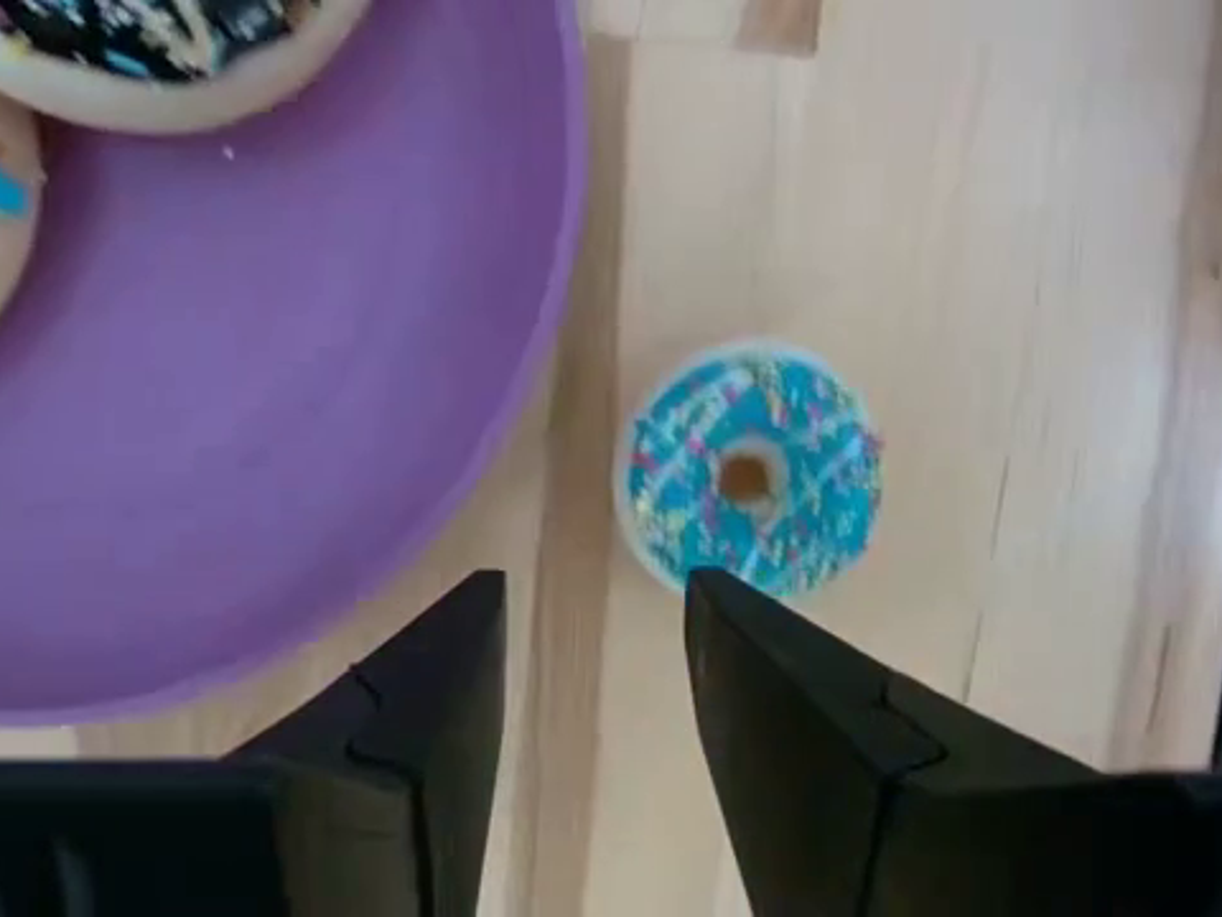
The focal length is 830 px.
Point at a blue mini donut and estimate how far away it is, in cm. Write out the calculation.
Position in the image: (757, 419)
Opposite edges: (619, 458), (878, 477)
Size in pixels = sqrt((878 - 619)**2 + (477 - 458)**2) = 260 px
True size ~ 4.5 cm
Depth = focal length * true size / size in pixels = 830 * 4.5 / 260 = 14.4 cm
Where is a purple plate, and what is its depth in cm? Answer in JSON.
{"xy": [31, 546], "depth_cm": 15.4}
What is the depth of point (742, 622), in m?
0.09
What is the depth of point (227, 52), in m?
0.12
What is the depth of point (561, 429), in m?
0.16
